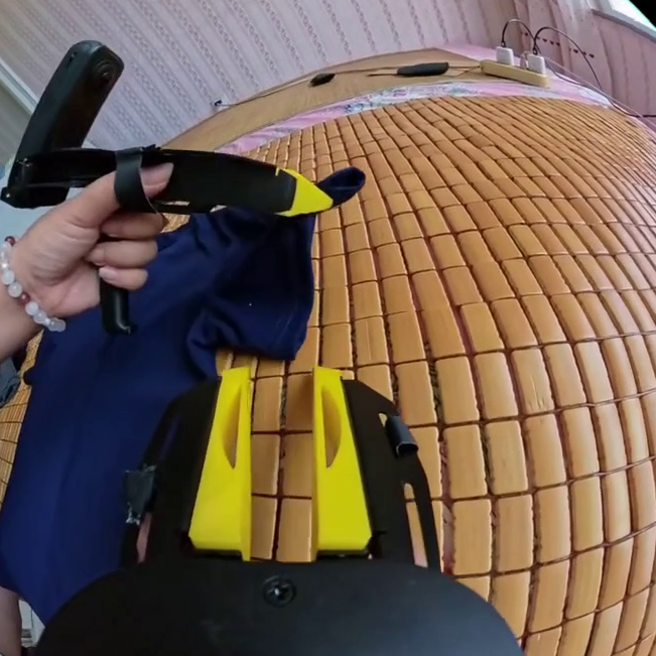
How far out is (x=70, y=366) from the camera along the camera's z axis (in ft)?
1.08

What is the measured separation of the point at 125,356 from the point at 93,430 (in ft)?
0.33

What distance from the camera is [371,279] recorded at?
0.785ft

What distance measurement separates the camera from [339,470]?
0.233ft

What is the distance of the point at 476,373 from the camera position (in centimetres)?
16.7

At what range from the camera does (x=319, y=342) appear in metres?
0.22

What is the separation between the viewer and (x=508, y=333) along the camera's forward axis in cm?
17.5

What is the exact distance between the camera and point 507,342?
0.17m

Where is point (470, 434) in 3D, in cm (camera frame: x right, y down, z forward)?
(8.5, 5.9, 14.8)

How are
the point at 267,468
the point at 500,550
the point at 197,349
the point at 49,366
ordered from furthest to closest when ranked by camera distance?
the point at 49,366 → the point at 197,349 → the point at 267,468 → the point at 500,550

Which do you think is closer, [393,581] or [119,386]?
[393,581]

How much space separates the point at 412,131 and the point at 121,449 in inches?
22.90

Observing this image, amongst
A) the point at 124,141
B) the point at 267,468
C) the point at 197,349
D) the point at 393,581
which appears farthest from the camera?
the point at 124,141

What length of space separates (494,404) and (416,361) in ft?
0.19

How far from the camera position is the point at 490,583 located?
96 millimetres

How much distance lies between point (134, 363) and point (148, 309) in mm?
81

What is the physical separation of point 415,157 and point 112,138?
2083 mm

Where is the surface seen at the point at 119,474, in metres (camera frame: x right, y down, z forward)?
(-0.195, 0.134, 0.193)

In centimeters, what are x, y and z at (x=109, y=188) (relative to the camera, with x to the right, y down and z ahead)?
(-10.2, -7.3, 10.3)

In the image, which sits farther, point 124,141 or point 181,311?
point 124,141

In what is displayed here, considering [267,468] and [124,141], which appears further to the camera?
[124,141]

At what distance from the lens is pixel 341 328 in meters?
0.22

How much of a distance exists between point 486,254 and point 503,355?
9.6cm
